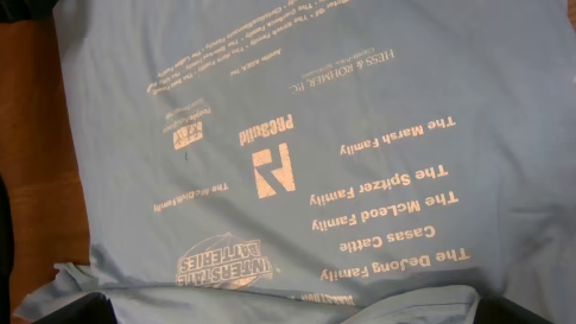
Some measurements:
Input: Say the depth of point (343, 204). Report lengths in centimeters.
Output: It's roughly 30 cm from the lens.
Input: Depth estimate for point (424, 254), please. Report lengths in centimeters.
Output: About 27 cm from the camera.
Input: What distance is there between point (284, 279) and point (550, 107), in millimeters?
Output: About 232 mm apart.
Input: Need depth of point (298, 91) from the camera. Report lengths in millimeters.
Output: About 324 mm from the camera.
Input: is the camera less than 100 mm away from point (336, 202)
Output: no
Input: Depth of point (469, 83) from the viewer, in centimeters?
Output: The depth is 26 cm.
